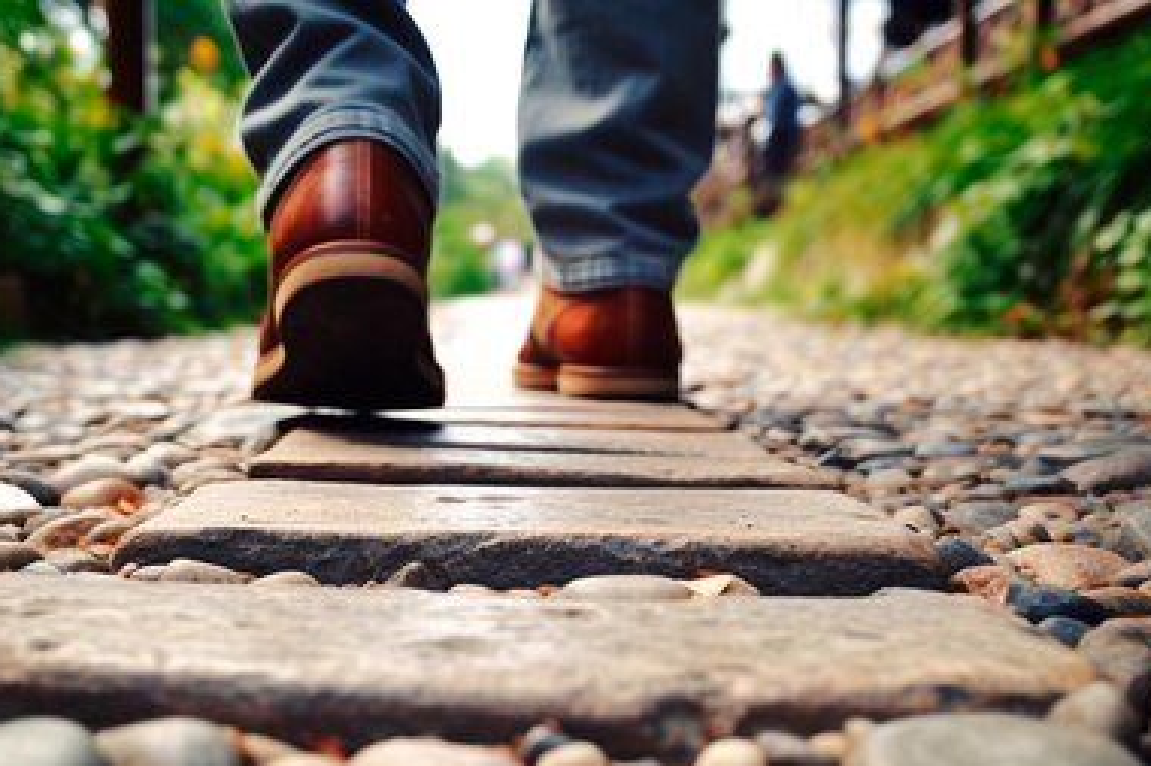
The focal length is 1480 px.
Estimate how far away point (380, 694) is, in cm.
37.6
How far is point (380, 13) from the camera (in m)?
0.747
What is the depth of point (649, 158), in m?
0.930
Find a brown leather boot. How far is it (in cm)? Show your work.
Pixel: (349, 286)
Endpoints: (346, 407), (355, 140)
Size in the image = √((355 − 346)² + (407 − 140)²) = 267 px
Physical size ≈ 12.6 cm
Distance from the camera = focal length × physical size / size in the image = 1480 × 12.6 / 267 = 69.8 cm
